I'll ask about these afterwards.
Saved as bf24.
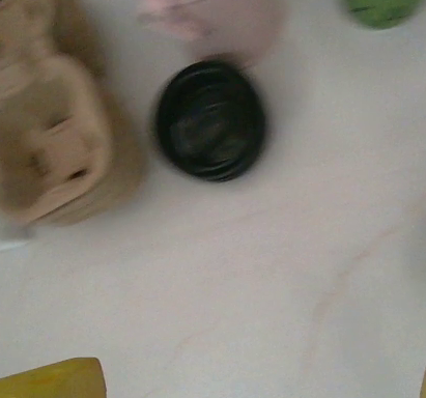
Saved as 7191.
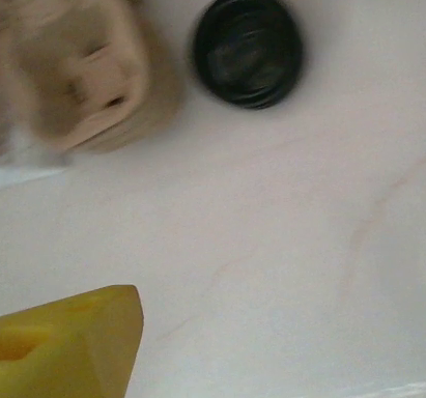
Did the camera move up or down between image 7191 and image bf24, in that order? up
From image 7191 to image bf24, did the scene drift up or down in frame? down
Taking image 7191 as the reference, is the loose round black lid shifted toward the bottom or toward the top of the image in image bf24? toward the bottom
